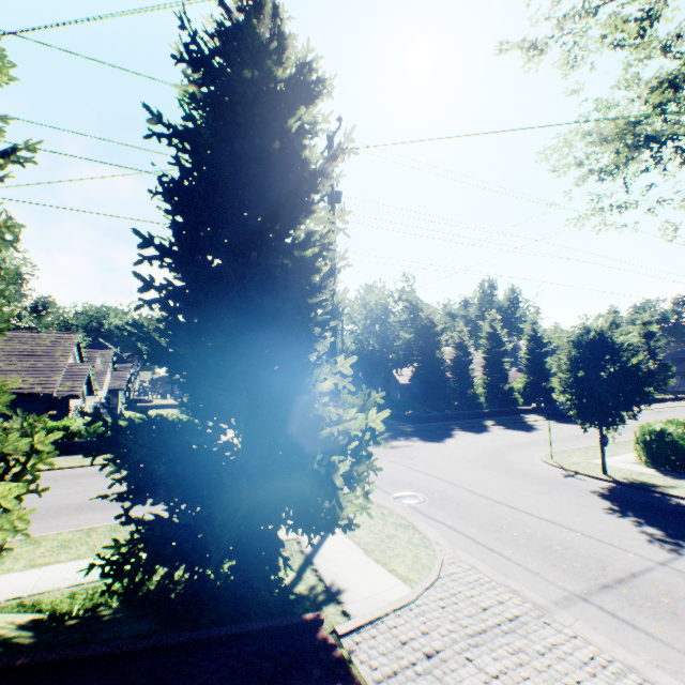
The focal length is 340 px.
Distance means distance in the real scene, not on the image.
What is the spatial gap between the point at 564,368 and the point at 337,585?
12.4 meters

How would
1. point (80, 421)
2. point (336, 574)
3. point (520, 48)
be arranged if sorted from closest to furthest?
point (336, 574)
point (520, 48)
point (80, 421)

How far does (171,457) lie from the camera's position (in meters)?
5.33

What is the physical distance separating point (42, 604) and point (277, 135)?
30.6 ft

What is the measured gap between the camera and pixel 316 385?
262 inches

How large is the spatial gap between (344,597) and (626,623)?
461 cm

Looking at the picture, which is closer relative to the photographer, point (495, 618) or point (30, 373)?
point (495, 618)

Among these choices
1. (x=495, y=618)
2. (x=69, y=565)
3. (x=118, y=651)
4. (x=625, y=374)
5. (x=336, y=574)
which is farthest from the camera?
(x=625, y=374)

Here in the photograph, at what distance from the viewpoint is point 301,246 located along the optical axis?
23.5 feet

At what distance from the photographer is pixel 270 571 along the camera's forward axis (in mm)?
5242

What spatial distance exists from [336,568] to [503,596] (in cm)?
319

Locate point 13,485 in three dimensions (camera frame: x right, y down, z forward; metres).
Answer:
(-4.93, 2.14, 5.13)

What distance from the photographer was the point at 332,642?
17.3ft

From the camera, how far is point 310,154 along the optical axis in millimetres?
6219

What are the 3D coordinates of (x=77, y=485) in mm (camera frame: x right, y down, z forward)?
(-10478, 5652, 13547)

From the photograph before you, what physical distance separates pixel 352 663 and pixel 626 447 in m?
20.1

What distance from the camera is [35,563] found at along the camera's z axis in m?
7.54

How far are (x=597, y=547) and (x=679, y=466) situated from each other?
9332 millimetres

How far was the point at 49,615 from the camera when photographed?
210 inches

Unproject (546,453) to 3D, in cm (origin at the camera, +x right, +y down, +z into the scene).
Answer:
(1033, 561, 1736)

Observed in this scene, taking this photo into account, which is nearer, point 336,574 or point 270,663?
point 270,663

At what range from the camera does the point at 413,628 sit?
5.48 metres

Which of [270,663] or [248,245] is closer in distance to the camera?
[270,663]
